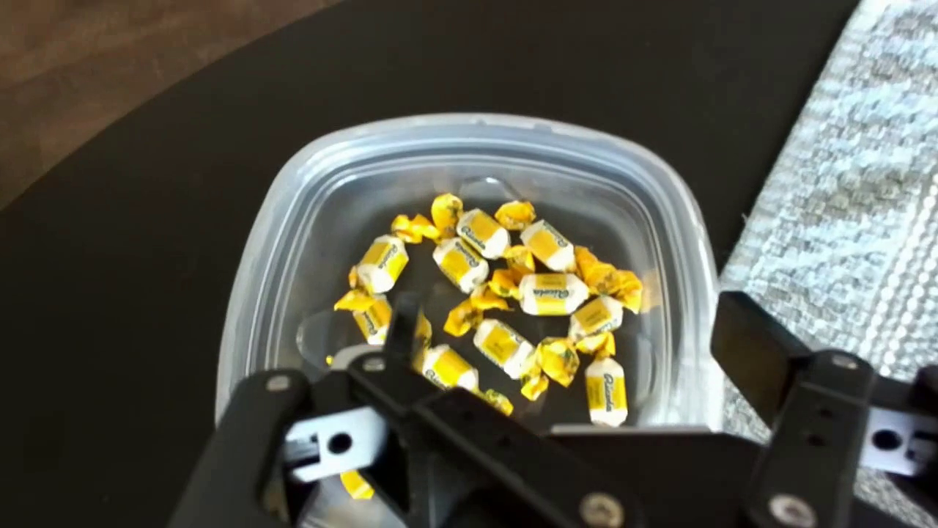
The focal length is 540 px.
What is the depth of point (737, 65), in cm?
23.7
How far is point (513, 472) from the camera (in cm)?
7.7
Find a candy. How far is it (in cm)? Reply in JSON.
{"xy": [552, 295], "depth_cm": 22.0}
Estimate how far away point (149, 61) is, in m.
1.29
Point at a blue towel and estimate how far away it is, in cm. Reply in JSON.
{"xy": [835, 248], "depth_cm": 21.1}
